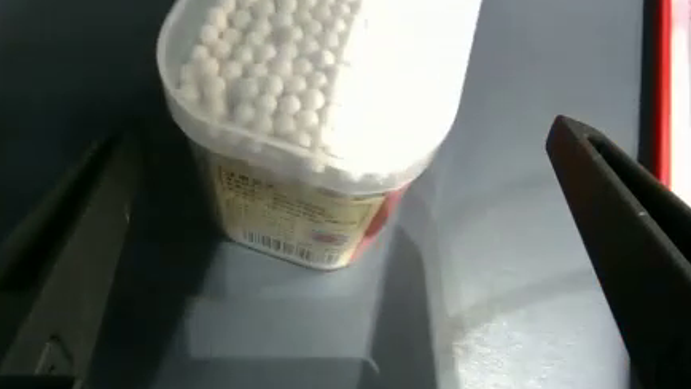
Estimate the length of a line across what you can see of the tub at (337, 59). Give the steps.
True span ≈ 6.5 cm
Edge pixels: (166, 17), (462, 91)
Apparent span = √((462 − 166)² + (91 − 17)²) = 305 px
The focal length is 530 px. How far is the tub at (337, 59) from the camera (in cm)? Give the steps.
Distance = focal length × true span ÷ apparent span = 530 × 6.5 ÷ 305 = 11.3 cm
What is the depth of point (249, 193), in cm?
12.3
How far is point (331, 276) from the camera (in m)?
0.175
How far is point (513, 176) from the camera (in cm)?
19.3
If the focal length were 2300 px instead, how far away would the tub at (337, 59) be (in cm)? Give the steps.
Distance = focal length × true span ÷ apparent span = 2300 × 6.5 ÷ 305 = 49.0 cm
